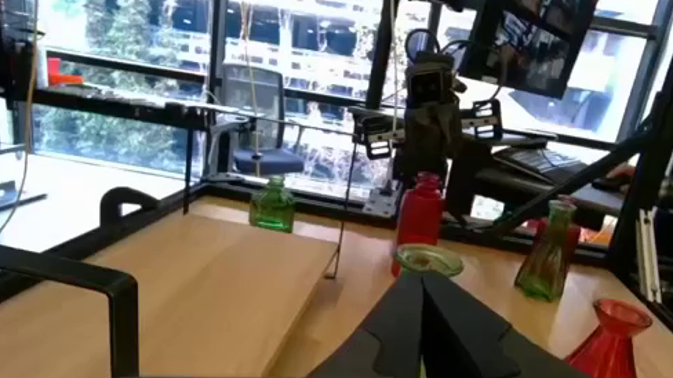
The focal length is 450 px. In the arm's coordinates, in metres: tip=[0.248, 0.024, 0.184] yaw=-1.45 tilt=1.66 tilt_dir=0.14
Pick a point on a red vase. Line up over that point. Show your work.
Red vase: at (601, 357)
Going straight down, the gripper lands: below the image
Gap right in the image ≈ 0.196 m
Gap up in the image ≈ 0.210 m
Image right, in the arm's axes = (cos(yaw), sin(yaw)) = (cos(-1.45), sin(-1.45)) = (0.121, -0.993)
Image up, in the arm's axes = (-sin(yaw), cos(yaw)) = (0.993, 0.121)
Move = gap right × image right + gap up × image up = 0.196 × (0.121, -0.993) + 0.210 × (0.993, 0.121) = (0.232, -0.169) m
Target = tip + move = (0.248, 0.024) + (0.232, -0.169) = (0.480, -0.145) m
Distance to move = √(0.232² + (-0.169)²) = 0.287 m
Lined up before the move (within 0.02 m)? 0.287 ≥ 0.02, so no
